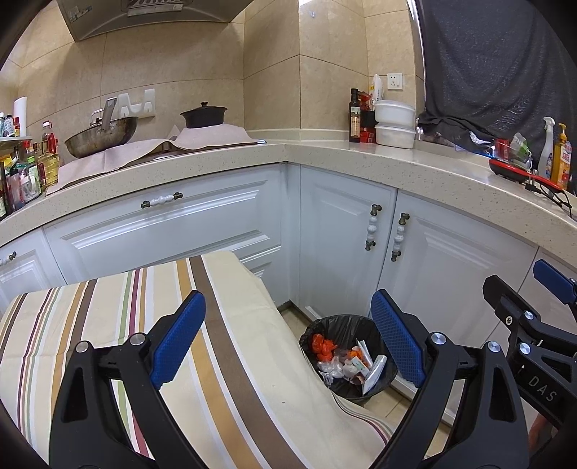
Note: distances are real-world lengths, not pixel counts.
- range the spot at (126, 295) to the spot at (314, 125): 0.84 m.
- the spot at (126, 295) distance from lens: 0.35 m.
- camera distance the spot at (233, 117) minus the spot at (330, 275): 0.36 m.
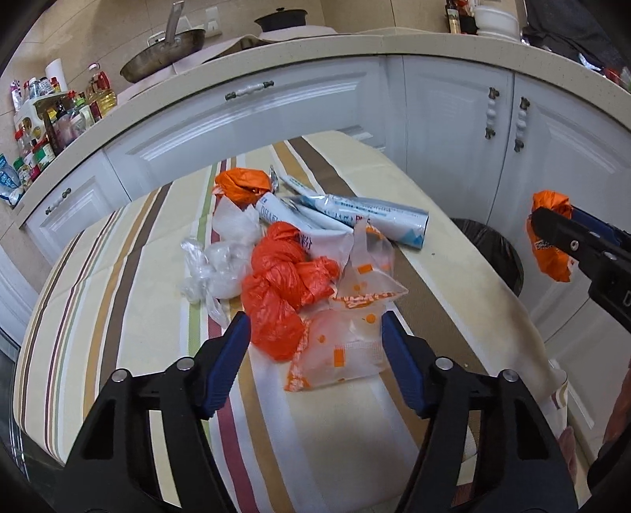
- range the spot at (269, 262) to the spot at (315, 188): 0.16 m.
- the spot at (315, 188) distance from lens: 0.29 m.
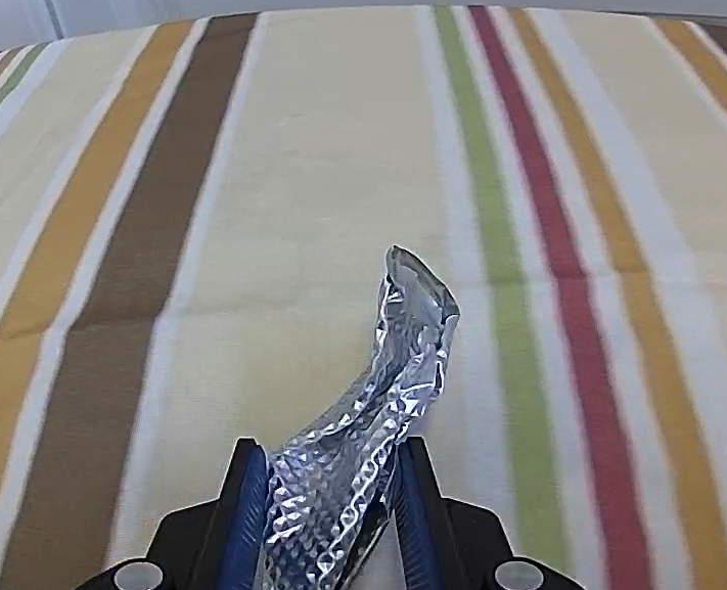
- range the spot at (389, 108) to the spot at (128, 504): 0.18 m.
- the spot at (425, 143) distance from lens: 0.23 m.
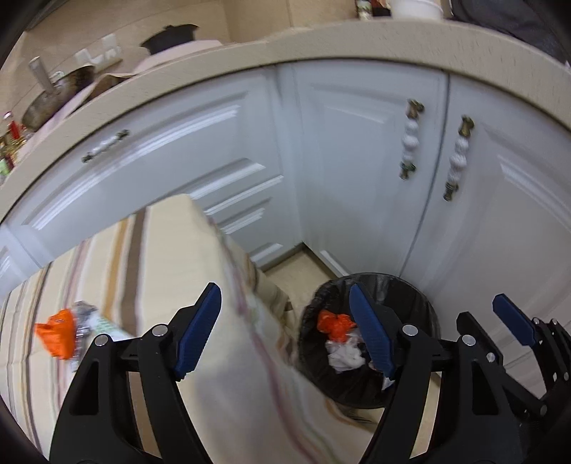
- range the spot at (213, 99) to the spot at (310, 369): 0.56 m.
- the spot at (310, 369) distance from lens: 0.31 m.
